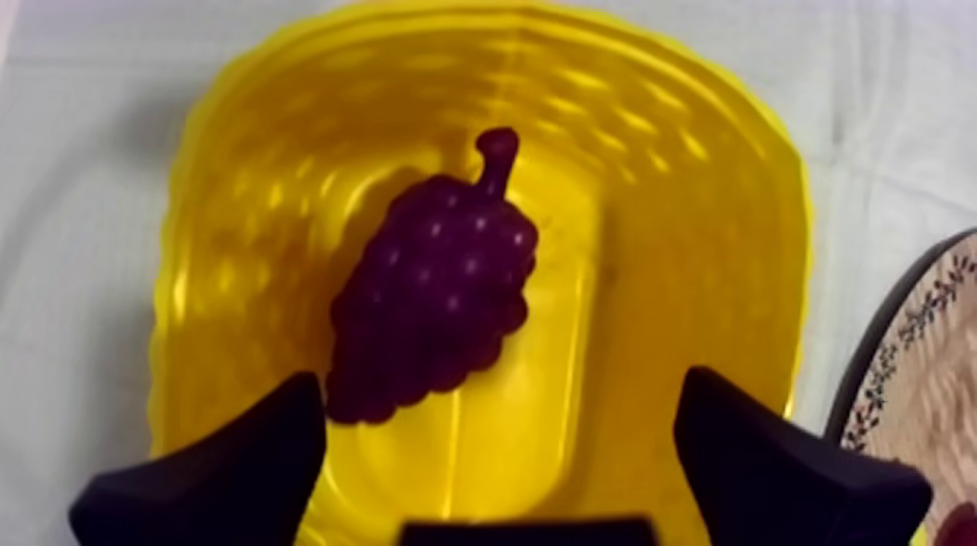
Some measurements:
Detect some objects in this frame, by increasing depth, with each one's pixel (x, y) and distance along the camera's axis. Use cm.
- purple grape bunch: [432, 299], 20.2 cm
- yellow plastic basket: [668, 204], 22.0 cm
- round patterned plate: [907, 395], 26.1 cm

